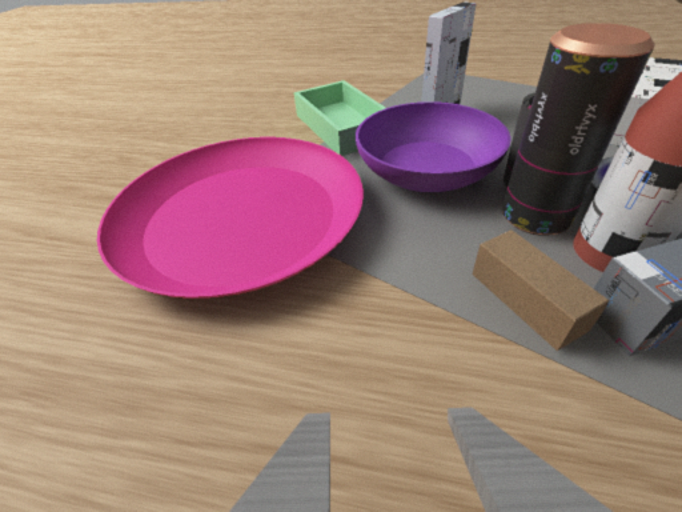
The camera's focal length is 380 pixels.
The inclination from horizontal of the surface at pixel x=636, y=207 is 90 degrees.
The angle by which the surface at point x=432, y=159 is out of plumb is 90 degrees.
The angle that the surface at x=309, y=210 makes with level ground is 0 degrees.
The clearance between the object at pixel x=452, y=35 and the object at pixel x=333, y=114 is 4cm.
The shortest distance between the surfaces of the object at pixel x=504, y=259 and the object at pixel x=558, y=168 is 4cm.
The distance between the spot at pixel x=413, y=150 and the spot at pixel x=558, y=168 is 16cm.
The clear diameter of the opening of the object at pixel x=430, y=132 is 13cm.
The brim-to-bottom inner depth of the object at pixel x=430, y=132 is 3cm.
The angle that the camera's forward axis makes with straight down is 46 degrees.
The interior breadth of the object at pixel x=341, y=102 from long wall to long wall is 6cm.
